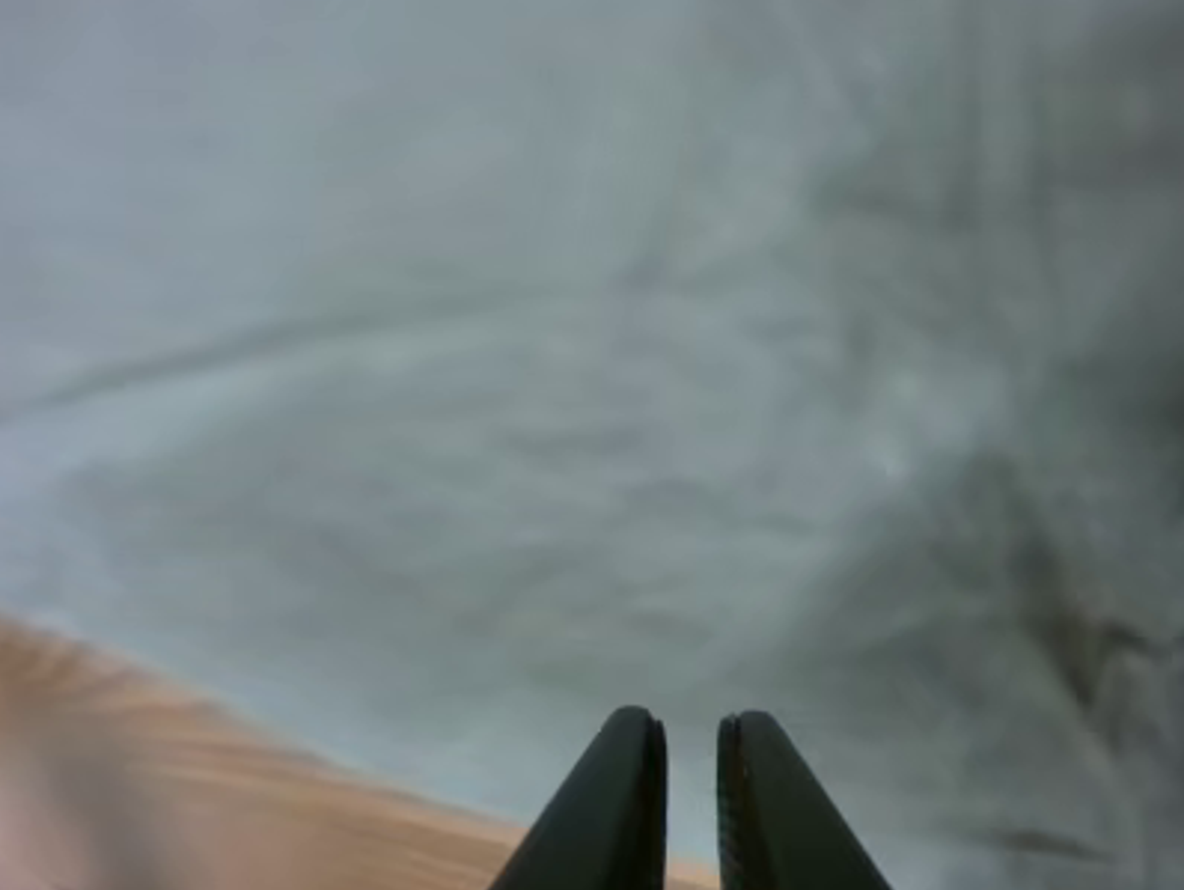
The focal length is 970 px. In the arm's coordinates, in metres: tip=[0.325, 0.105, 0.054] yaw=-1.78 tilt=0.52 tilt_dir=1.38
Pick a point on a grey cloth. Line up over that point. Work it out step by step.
Grey cloth: pixel (554, 296)
Going straight down, the gripper lands at: (909, 469)
Error right in the image ≈ -0.069 m
Error up in the image ≈ 0.015 m
Image right, in the arm's axes = (cos(yaw), sin(yaw)) = (cos(-1.78), sin(-1.78)) = (-0.208, -0.978)
Image up, in the arm's axes = (-sin(yaw), cos(yaw)) = (0.978, -0.208)
Move = error right · image right + error up · image up = -0.069 · (-0.208, -0.978) + 0.015 · (0.978, -0.208) = (0.029, 0.064) m
Target = tip + move = (0.325, 0.105) + (0.029, 0.064) = (0.354, 0.169) m
Distance to move = √(0.029² + 0.064²) = 0.070 m
Already lined up (within 0.02 m)? 0.070 ≥ 0.02, so no
